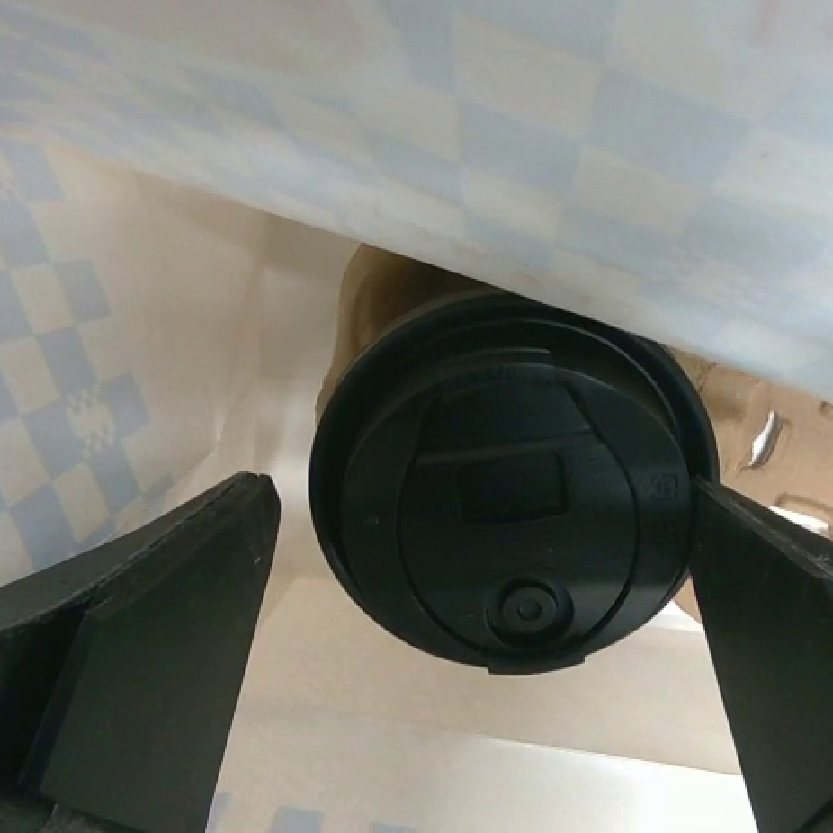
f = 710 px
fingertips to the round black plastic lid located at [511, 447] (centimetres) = 2
